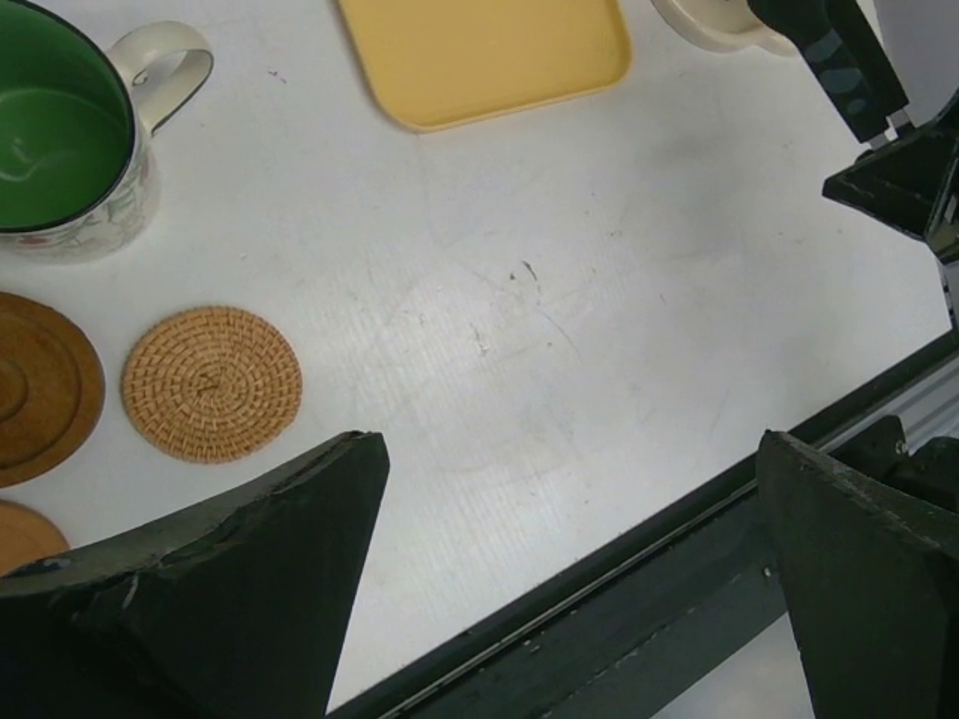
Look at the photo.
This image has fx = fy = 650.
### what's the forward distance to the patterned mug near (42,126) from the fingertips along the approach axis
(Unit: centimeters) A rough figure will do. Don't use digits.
Twenty-five centimetres

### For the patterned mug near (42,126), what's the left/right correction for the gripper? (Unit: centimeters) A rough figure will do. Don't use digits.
Thirty centimetres left

